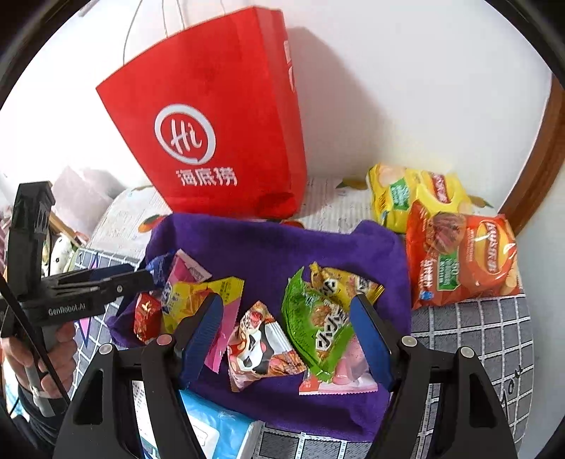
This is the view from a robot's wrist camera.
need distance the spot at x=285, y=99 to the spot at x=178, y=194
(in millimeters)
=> Approx. 210 millimeters
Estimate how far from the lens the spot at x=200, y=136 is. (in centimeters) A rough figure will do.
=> Approx. 20 centimeters
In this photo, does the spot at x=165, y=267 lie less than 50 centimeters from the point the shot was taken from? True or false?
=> True
